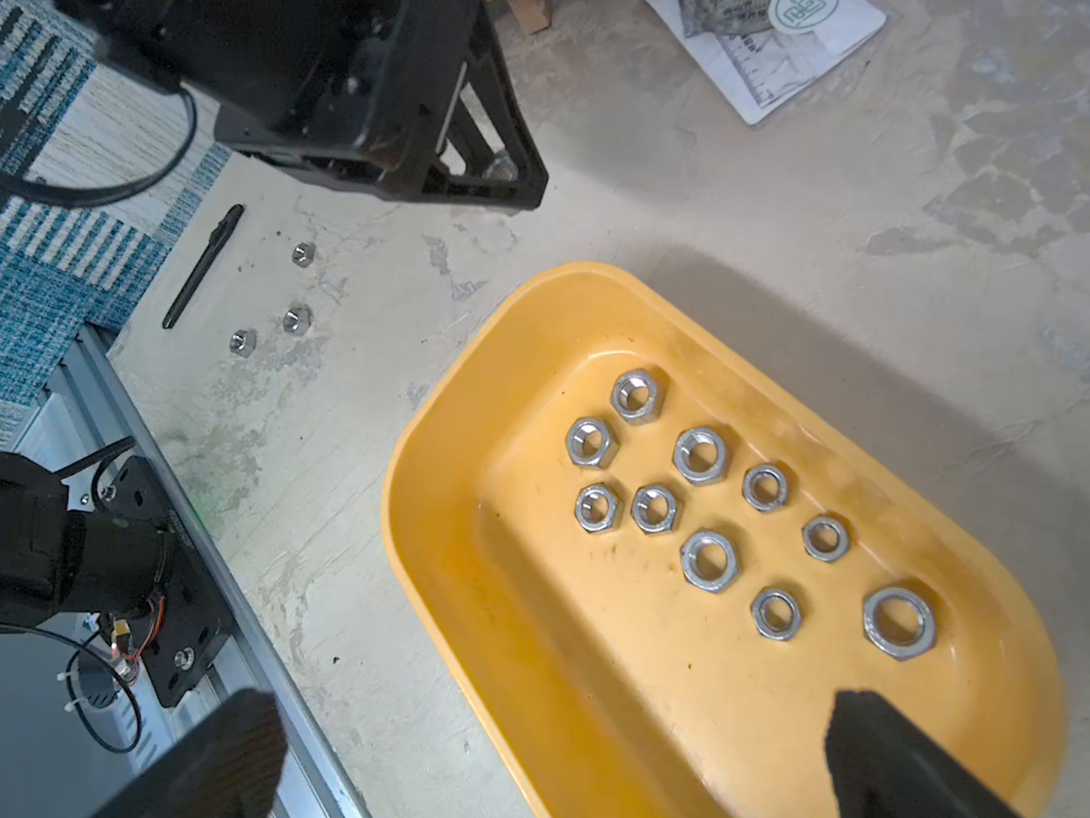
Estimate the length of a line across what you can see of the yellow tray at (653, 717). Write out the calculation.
Real size ≈ 17.0 cm
Opposite edges: (483, 723), (897, 479)
Apparent size = √((897 - 483)² + (723 - 479)²) = 481 px
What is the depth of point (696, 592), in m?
0.267
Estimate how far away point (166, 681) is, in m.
0.397
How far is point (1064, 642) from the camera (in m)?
0.207
